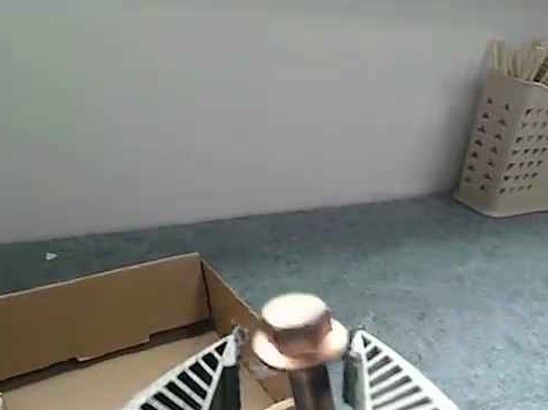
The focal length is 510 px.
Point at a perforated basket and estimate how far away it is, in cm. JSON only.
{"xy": [530, 134], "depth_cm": 58.7}
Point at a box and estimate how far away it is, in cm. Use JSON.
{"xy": [84, 316], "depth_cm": 33.6}
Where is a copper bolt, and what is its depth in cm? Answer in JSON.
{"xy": [302, 372], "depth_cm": 10.8}
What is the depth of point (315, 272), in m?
0.48
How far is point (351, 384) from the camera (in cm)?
11.0
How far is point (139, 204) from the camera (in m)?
0.50
